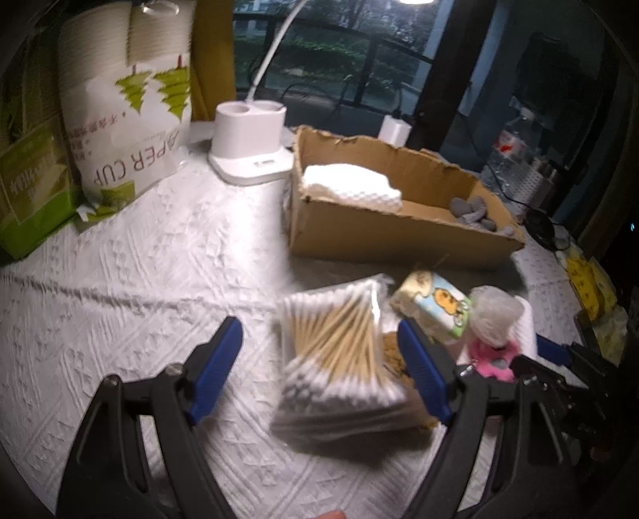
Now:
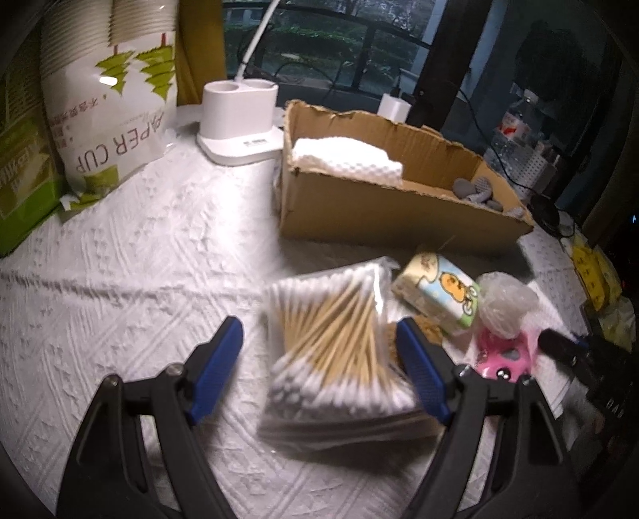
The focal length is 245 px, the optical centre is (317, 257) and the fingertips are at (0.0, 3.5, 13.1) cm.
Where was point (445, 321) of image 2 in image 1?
[438, 332]
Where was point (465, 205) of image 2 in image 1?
[457, 228]
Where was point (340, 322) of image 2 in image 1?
[344, 329]
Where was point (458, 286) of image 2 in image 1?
[450, 300]
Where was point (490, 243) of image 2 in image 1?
[483, 259]
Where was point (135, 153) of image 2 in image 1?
[151, 170]
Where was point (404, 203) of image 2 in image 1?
[401, 227]
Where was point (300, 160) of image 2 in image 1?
[310, 188]
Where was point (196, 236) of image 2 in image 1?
[212, 252]
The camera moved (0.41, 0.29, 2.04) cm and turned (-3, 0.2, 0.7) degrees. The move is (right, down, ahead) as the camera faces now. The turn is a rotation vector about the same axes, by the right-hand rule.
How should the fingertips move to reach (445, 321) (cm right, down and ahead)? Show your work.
In image 1: (438, 332)
Lens distortion: too large to triangulate
Estimated depth ≈ 15.2 cm
Right of the camera ≈ 9.0 cm
Down from the camera ≈ 4.6 cm
Offset = (right, down, depth) − fingertips = (9.0, 4.6, 15.2) − (0.0, 3.5, 13.1) = (9.0, 1.1, 2.1) cm
Between the fingers? no
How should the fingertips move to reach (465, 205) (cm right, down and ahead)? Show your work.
In image 1: (457, 228)
Lens distortion: too large to triangulate
Estimated depth ≈ 15.1 cm
Right of the camera ≈ 10.6 cm
Down from the camera ≈ -3.7 cm
Offset = (right, down, depth) − fingertips = (10.6, -3.7, 15.1) − (0.0, 3.5, 13.1) = (10.6, -7.2, 2.0) cm
Between the fingers? no
